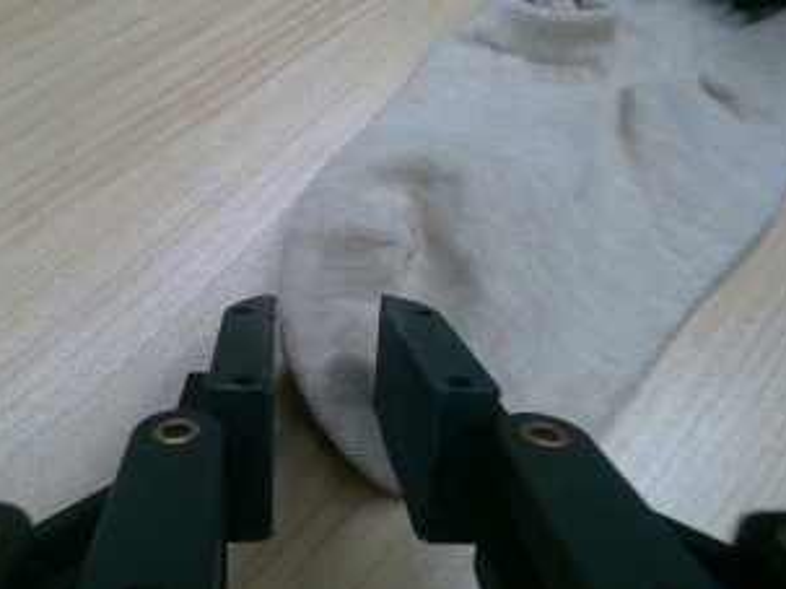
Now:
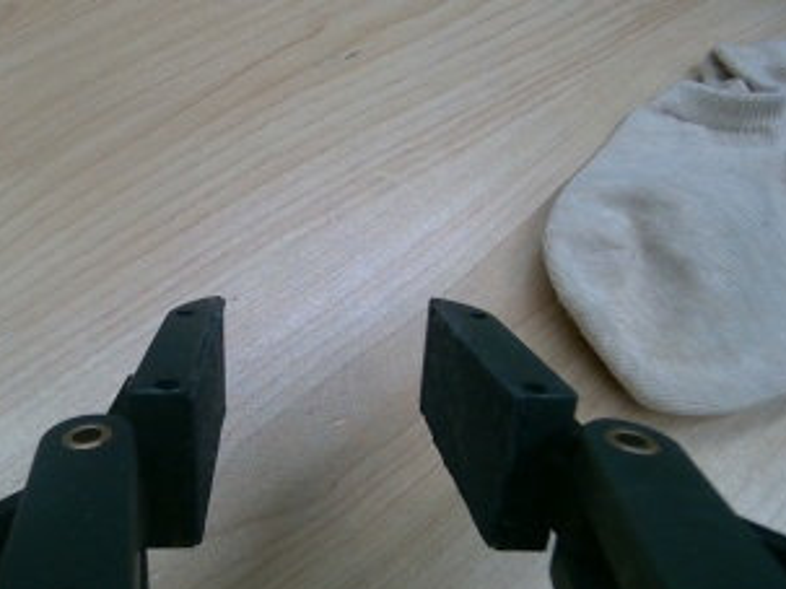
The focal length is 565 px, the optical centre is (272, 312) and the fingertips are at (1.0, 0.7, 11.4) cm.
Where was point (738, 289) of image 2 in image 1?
[527, 299]
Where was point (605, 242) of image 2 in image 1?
[369, 239]
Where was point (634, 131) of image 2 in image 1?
[437, 69]
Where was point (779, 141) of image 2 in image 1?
[611, 75]
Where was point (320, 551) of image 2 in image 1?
out of view
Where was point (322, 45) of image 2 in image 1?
out of view
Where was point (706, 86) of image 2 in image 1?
[525, 5]
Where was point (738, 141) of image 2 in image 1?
[561, 77]
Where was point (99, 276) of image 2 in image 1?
out of view
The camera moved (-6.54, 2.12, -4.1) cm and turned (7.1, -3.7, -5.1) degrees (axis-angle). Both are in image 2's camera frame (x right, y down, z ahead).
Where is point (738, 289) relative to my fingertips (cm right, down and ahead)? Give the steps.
Same point in image 1: (527, 299)
Lens distortion: small
Corrected for the turn = (527, 299) rotated by (-7.1, 3.7, 5.1) degrees = (571, 395)
Disparity in x = 571 - 738 = -167 px
Pixels from centre = 571 - 272 = 299 px
Depth = (focal length * move right - pixels from centre * move ahead) / disparity = (565 * (-6.54) - 299 * (-4.1)) / (-167) = (-3695.1 - (-1225.9)) / (-167) = -2469.2 / (-167) = 14.8 cm
Right of the camera = (x - centre x) * depth / focal length = (738 - 272) * 14.8 / 565 = 12.2 cm
Down from the camera = (y - centre y) * depth / focal length = (289 - 312) * 14.8 / 565 = -0.6 cm
From the fingertips = (right, down, depth) - fingertips = (12.2, -0.6, 14.8) - (1.0, 0.7, 11.4) = (11.2, -1.3, 3.4) cm
Would the fingertips close on that exact spot? no
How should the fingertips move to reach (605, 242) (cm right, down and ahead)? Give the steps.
Same point in image 1: (369, 239)
Lens distortion: small
Corrected for the turn = (369, 239) rotated by (-7.1, 3.7, 5.1) degrees = (409, 319)
Disparity in x = 409 - 605 = -196 px
Pixels from centre = 409 - 272 = 137 px
Depth = (focal length * move right - pixels from centre * move ahead) / disparity = (565 * (-6.54) - 137 * (-4.1)) / (-196) = (-3695.1 - (-561.7)) / (-196) = -3133.4 / (-196) = 16.0 cm
Right of the camera = (x - centre x) * depth / focal length = (605 - 272) * 16.0 / 565 = 9.4 cm
Down from the camera = (y - centre y) * depth / focal length = (242 - 312) * 16.0 / 565 = -2.0 cm
From the fingertips = (right, down, depth) - fingertips = (9.4, -2.0, 16.0) - (1.0, 0.7, 11.4) = (8.4, -2.7, 4.6) cm
Would the fingertips close on that exact spot? no
